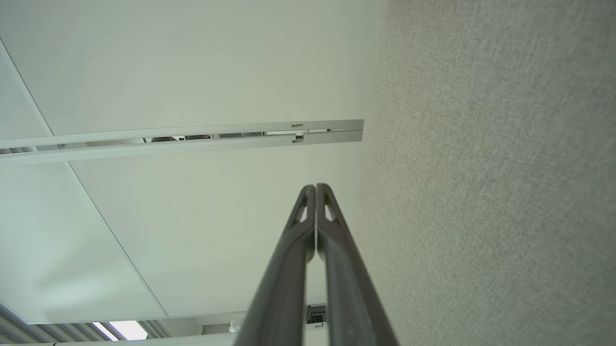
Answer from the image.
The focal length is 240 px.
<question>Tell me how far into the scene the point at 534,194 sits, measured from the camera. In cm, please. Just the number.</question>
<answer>12.8</answer>
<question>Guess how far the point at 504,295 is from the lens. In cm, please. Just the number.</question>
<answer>15.0</answer>
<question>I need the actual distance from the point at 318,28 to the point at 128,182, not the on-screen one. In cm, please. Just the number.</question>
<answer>81.7</answer>
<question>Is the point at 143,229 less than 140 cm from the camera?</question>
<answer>yes</answer>
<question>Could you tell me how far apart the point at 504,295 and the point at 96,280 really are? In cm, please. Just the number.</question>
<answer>156.3</answer>
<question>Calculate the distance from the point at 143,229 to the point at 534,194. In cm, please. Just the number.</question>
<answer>117.3</answer>
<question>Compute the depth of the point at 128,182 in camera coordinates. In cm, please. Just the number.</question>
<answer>84.1</answer>
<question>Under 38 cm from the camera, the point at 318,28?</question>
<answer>no</answer>
